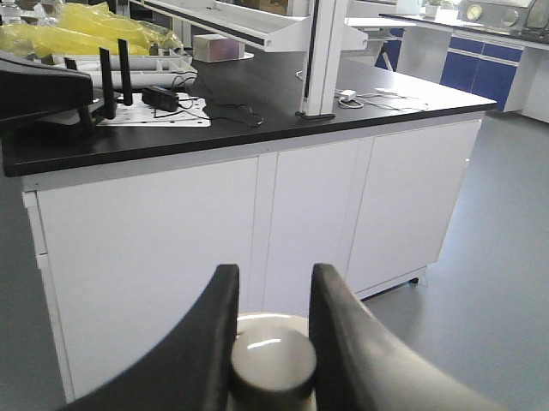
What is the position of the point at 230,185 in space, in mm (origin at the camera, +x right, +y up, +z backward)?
(-107, 13, -1060)

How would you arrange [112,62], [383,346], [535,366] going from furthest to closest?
[535,366] → [112,62] → [383,346]

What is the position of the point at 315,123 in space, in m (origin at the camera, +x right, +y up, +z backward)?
(0.112, 0.178, -1.119)

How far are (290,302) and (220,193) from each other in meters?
0.535

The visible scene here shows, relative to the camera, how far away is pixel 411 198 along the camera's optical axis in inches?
58.47

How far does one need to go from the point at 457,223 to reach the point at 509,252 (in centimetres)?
30.0

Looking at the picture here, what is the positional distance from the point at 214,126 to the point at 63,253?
443 mm

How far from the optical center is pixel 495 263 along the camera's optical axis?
197.2 centimetres

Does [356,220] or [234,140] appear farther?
[356,220]

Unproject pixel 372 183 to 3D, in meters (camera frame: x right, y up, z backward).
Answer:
(0.317, 0.022, -1.340)

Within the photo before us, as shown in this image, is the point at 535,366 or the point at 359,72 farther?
the point at 359,72

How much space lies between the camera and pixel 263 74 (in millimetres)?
1613

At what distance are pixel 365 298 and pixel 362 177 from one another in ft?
1.996

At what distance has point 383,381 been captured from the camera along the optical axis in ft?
0.221

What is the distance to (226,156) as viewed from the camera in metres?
1.016

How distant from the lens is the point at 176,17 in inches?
61.04

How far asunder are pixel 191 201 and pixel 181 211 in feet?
0.110

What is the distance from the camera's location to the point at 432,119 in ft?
4.383

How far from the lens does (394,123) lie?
1251mm

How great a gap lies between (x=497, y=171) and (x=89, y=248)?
2.859 metres

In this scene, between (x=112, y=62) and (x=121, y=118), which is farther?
(x=112, y=62)

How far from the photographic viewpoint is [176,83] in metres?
1.236

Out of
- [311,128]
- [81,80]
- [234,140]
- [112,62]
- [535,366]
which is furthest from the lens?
[535,366]
